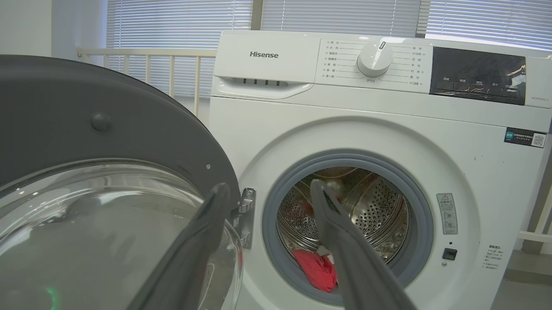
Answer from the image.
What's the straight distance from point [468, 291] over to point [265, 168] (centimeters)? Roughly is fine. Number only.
42
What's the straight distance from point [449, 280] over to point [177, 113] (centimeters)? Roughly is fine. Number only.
53
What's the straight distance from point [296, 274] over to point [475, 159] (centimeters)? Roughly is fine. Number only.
39
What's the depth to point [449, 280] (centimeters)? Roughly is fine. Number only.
37
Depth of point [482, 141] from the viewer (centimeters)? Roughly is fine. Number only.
32
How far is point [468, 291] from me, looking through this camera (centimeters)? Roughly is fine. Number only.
35
